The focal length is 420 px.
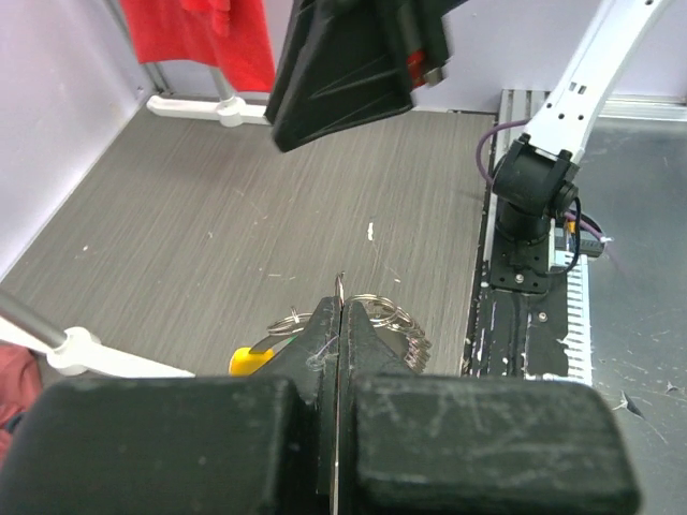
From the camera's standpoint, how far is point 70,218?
2.333ft

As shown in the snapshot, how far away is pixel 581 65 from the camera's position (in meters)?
0.413

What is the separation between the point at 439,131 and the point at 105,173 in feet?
1.978

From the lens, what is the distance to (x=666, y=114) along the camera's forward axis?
65.4cm

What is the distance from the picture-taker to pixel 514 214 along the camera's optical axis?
1.699 ft

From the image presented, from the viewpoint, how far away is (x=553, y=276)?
0.528 meters

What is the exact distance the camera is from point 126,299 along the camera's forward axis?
60.1 centimetres

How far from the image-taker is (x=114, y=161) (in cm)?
78.0

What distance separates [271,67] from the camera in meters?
0.604

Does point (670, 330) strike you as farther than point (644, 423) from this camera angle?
Yes

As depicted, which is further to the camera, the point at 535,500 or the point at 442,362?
the point at 442,362

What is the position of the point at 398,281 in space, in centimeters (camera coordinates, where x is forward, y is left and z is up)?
(55.8, -7.3, -3.0)

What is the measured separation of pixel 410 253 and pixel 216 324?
0.916 feet

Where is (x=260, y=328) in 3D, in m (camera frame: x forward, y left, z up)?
(0.547, 0.108, -0.091)

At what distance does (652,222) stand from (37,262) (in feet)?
2.985

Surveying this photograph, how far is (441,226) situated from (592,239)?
0.638 feet

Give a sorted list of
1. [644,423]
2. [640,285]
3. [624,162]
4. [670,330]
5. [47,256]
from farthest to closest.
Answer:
[47,256] > [624,162] > [640,285] > [670,330] > [644,423]
